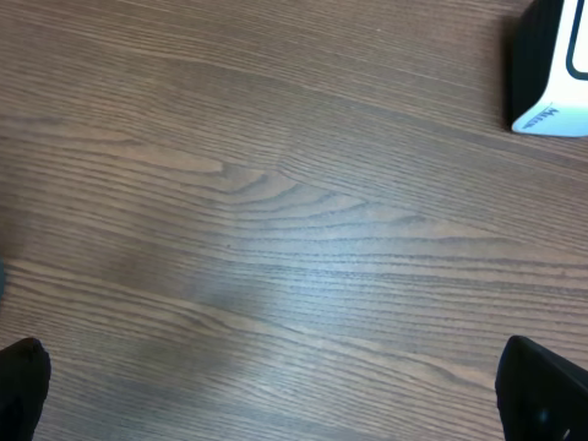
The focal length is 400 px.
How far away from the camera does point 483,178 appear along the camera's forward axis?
386 mm

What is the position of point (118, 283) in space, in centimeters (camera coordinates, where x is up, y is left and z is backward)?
(-5.2, 14.6, -31.8)

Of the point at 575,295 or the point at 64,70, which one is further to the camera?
the point at 575,295

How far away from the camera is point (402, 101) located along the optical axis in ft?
1.26

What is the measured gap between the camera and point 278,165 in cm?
35.6

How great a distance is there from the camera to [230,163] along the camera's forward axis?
13.74 inches

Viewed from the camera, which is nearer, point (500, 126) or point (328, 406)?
point (328, 406)

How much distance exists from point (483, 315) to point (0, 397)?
0.37 m

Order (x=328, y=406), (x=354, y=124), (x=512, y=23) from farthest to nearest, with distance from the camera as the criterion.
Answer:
(x=512, y=23) > (x=354, y=124) > (x=328, y=406)

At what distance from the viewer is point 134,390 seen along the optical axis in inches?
12.10

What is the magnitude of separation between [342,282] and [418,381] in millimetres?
105

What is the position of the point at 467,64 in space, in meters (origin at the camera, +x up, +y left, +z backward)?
(0.153, -0.169, -0.403)

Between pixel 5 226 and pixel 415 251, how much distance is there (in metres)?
0.35

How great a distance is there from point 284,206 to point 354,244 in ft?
0.23

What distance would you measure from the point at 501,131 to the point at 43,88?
16.75 inches

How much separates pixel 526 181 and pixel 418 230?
0.393ft

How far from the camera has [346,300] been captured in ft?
1.14

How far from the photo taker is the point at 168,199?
1.100 feet

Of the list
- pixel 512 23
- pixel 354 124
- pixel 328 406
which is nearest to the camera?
pixel 328 406

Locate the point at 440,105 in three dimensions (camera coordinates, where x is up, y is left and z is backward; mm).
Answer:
(109, -138, -391)

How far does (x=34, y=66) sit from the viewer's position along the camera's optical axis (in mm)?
334

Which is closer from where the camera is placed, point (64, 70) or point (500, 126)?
point (64, 70)

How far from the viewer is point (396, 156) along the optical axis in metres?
0.38
